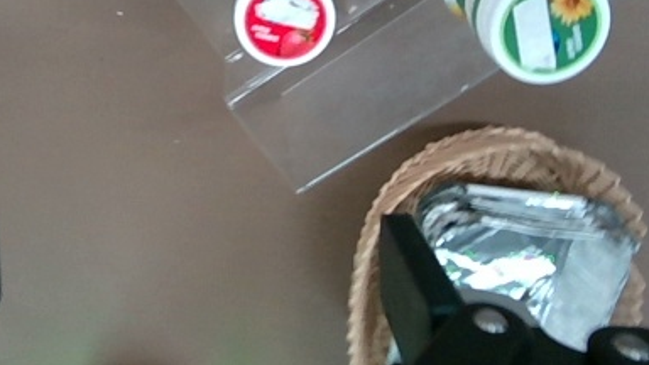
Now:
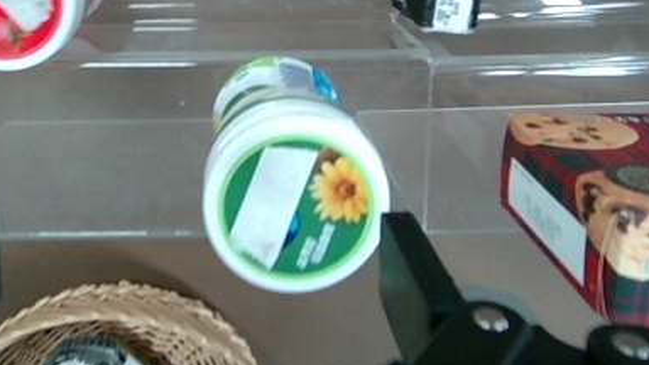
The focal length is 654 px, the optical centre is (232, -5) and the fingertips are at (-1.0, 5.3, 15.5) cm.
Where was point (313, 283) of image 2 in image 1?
[585, 61]
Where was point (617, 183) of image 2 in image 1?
out of view
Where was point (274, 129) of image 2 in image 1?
out of view
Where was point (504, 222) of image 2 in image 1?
out of view
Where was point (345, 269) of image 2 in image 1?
[599, 43]
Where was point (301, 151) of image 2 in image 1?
out of view
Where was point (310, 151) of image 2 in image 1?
out of view
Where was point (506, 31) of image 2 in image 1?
out of view
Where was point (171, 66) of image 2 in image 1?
out of view
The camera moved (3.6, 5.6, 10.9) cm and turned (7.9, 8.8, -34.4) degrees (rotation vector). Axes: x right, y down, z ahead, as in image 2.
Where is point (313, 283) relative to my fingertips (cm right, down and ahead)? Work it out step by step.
Same point in image 1: (585, 61)
Lens distortion: small
Without the rotation = (585, 61) rotated by (-7.9, -8.8, 34.4) degrees = (361, 300)
Shift in x = 361 - 313 = 48 px
Pixels from centre = 361 - 232 = 129 px
Depth = (focal length × move right - pixels from centre × move ahead) / shift = (654 × 3.6 - 129 × 10.9) / 48 = (2354.4 - 1406.1) / 48 = 948.3 / 48 = 19.8 cm
Right of the camera = (x - centre x) × depth / focal length = (313 - 232) × 19.8 / 654 = 2.5 cm
Down from the camera = (y - centre y) × depth / focal length = (283 - (-5)) × 19.8 / 654 = 8.7 cm
Offset = (right, down, depth) - fingertips = (2.5, 8.7, 19.8) - (-1.0, 5.3, 15.5) = (3.5, 3.4, 4.3) cm
Between the fingers? no
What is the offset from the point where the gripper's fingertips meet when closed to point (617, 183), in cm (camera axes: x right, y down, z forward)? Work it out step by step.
Same point in image 1: out of view, so can't triangulate
Depth by eye ≈ 20.8 cm
Right of the camera ≈ 12.4 cm
Down from the camera ≈ 6.0 cm
Offset = (right, down, depth) - fingertips = (12.4, 6.0, 20.8) - (-1.0, 5.3, 15.5) = (13.4, 0.7, 5.3) cm
Between the fingers? no
